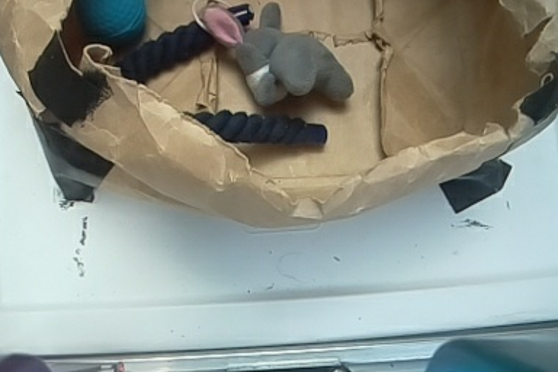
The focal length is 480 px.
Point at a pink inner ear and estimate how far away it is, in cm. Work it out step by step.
Position in the image: (223, 26)
Endpoints: (205, 9), (239, 42)
Span in the image = sqrt((239 - 205)**2 + (42 - 9)**2) = 47 px
True span ~ 2.6 cm
Distance = focal length * true span / span in the image = 480 * 2.6 / 47 = 26.6 cm
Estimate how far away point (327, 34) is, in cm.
29.7
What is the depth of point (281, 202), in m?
0.16
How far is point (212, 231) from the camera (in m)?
0.29
